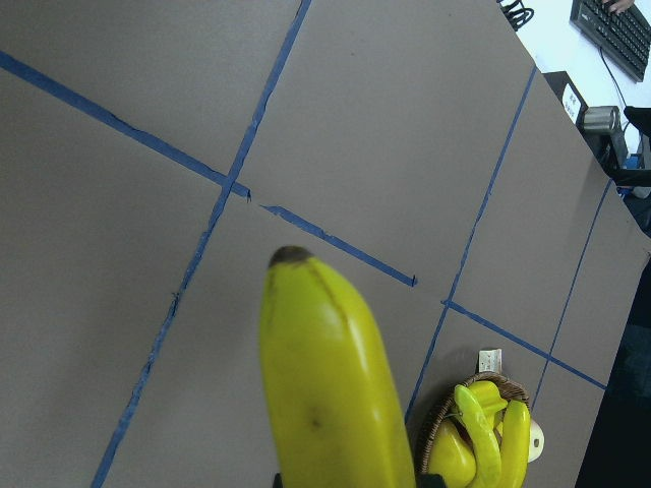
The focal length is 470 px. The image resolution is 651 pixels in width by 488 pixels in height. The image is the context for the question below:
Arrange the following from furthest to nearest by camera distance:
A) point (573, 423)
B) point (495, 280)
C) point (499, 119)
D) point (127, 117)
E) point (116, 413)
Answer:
1. point (573, 423)
2. point (495, 280)
3. point (499, 119)
4. point (116, 413)
5. point (127, 117)

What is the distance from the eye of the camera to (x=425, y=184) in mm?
611

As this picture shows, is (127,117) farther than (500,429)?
No

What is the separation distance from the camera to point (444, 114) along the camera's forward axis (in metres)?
0.61

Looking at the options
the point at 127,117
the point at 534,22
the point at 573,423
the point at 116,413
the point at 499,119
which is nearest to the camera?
the point at 127,117

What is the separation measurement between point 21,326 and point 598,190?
3.354 feet

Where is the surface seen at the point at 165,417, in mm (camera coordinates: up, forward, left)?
(-154, 427, 145)

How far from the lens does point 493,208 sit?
2.379ft

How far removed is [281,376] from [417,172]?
47.7cm

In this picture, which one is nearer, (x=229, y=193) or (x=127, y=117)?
(x=127, y=117)

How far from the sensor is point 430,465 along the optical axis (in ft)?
2.11

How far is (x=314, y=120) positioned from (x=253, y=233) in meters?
0.13

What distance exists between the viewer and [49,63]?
32.6 cm

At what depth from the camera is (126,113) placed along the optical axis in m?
0.36

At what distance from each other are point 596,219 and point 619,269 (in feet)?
0.75

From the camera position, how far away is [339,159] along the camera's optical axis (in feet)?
1.67

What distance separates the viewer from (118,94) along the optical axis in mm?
358

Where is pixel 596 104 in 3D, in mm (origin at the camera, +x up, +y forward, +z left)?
(340, 1123, -644)

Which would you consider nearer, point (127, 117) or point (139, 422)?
point (127, 117)

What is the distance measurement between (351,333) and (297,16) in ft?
1.27

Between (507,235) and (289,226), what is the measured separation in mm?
435

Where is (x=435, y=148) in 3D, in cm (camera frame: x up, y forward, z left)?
(12.7, 61.3, -14.2)

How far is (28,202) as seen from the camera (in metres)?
0.33
